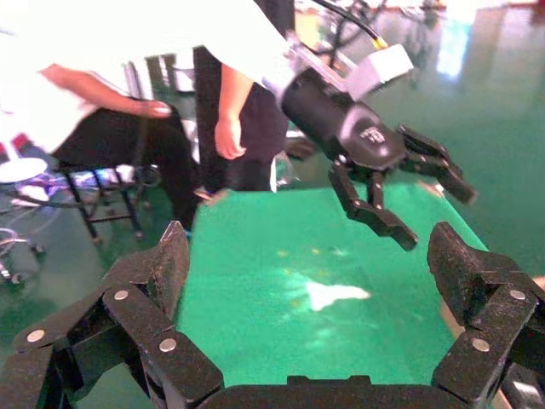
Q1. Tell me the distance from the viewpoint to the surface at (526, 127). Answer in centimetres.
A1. The surface at (526, 127) sits about 276.6 cm away.

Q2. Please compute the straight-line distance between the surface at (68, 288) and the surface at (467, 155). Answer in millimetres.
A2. That's roughly 2489 mm.

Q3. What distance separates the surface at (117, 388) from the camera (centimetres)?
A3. Roughly 135.1 cm from the viewpoint.

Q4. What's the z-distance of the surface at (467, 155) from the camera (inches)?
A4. It's about 97.0 in away.

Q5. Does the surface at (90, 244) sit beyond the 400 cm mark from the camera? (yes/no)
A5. no

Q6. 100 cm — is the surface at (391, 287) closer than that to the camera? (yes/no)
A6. yes

